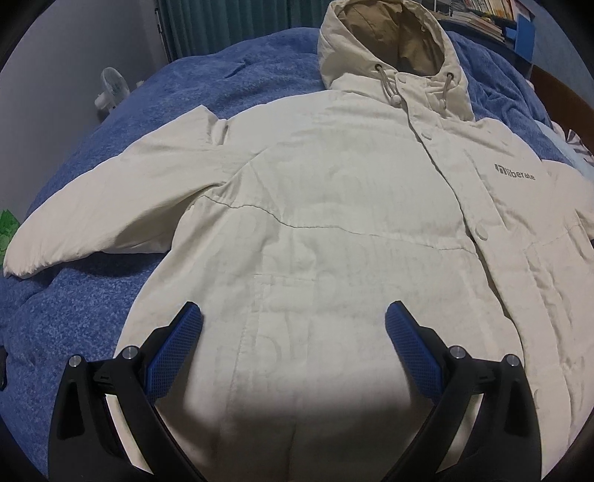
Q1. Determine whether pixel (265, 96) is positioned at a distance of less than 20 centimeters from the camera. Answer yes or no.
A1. No

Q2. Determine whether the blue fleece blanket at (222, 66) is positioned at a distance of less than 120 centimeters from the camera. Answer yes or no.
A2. Yes

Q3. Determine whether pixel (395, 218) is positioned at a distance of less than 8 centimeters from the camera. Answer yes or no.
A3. No

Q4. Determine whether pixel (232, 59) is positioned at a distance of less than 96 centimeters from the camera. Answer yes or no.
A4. Yes

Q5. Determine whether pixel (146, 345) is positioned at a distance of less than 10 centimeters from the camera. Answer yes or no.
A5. Yes

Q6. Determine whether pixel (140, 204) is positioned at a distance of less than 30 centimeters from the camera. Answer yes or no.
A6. Yes

